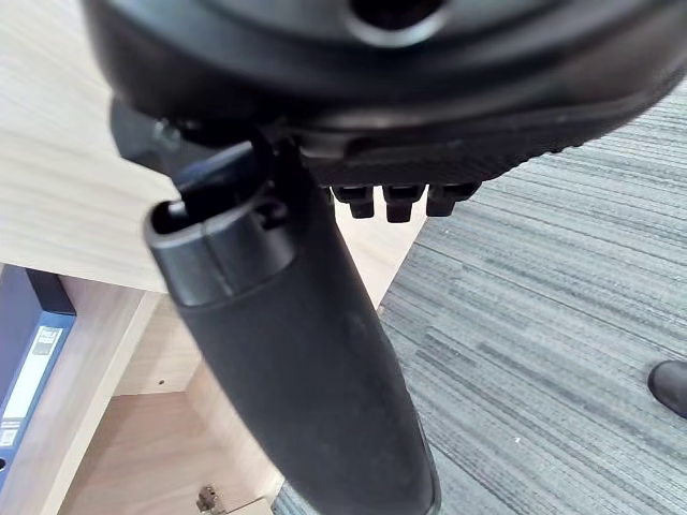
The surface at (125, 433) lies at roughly 0.651 metres from the camera.
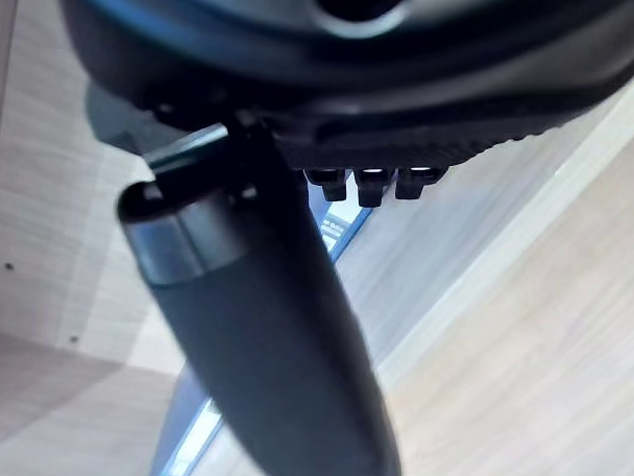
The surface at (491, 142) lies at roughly 0.062 metres from the camera.
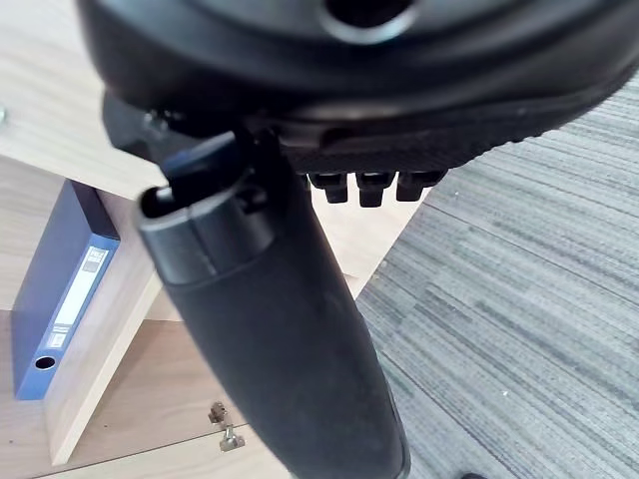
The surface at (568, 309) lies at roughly 0.500 metres from the camera.
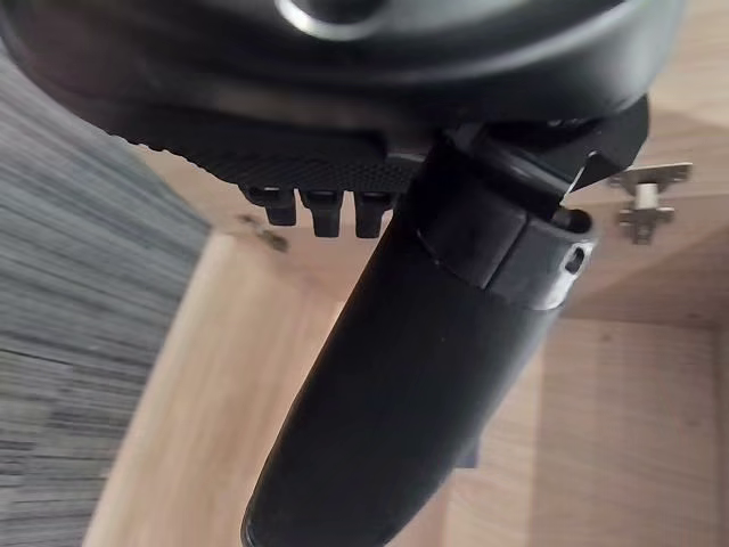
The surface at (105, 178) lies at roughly 0.565 metres from the camera.
